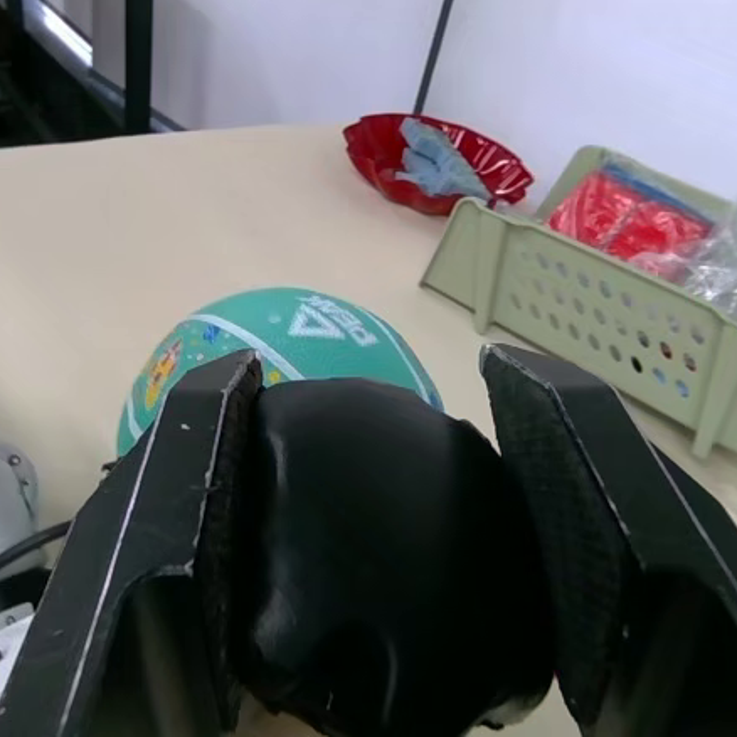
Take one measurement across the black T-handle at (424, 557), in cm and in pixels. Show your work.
Real size: about 3.4 cm
Endpoints: (243, 557), (539, 557)
Size in the image = 539 - 243 = 296 px
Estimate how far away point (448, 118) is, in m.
1.036
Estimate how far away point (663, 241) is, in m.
0.616
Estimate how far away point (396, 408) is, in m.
0.084
